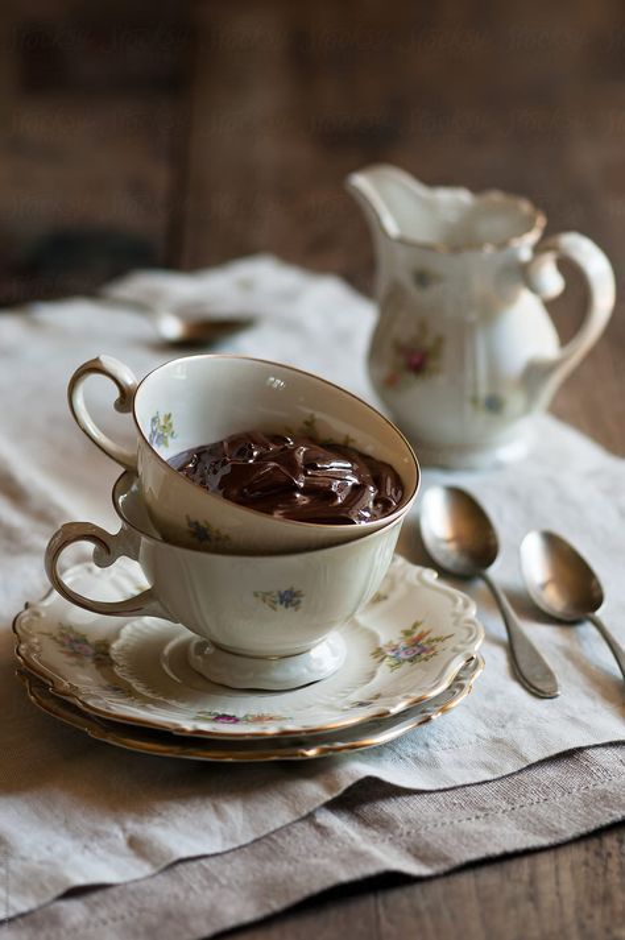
- the upper teacup seen at (222,415) actual length: 11 cm
- the scalloped saucer seen at (195,704) longest dimension: 14 cm
- depth of the scalloped saucer seen at (195,704): 58 cm
- the lower teacup seen at (236,596) z-depth: 57 cm
- the porcelain creamer pitcher real width: 11 cm
- the porcelain creamer pitcher depth estimate: 77 cm
